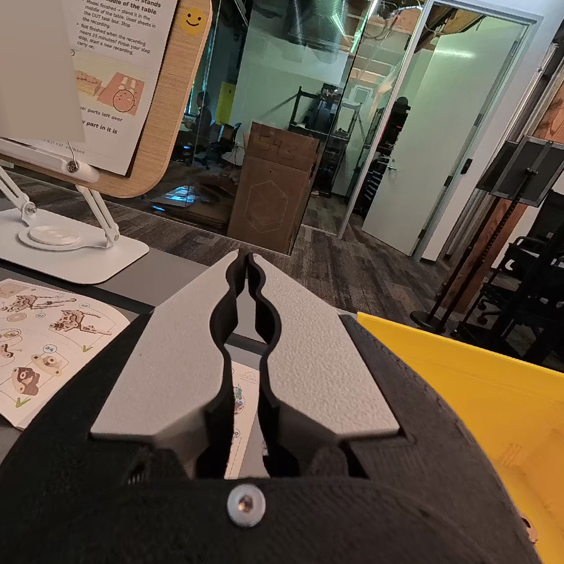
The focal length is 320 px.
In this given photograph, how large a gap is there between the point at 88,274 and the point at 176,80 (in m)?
0.245

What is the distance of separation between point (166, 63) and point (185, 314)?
12.60 inches

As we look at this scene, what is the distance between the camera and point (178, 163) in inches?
180.51

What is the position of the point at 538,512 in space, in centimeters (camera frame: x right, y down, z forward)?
(20.8, 19.0, 29.2)

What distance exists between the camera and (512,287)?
3.986 metres

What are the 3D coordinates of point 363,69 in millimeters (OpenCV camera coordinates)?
(816, -2205, 3444)

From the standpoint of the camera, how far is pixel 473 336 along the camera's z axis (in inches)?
86.04

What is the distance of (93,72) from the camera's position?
0.303 metres

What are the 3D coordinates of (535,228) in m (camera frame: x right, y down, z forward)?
(1.560, -0.335, 2.195)

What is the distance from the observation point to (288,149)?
252.7cm

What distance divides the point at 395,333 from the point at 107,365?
0.836 feet

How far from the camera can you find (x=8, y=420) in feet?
0.673

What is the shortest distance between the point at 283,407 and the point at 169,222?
9.605 feet

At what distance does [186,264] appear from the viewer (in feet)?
1.640

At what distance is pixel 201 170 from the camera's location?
4233mm

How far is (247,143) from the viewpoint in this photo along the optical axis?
2563 mm
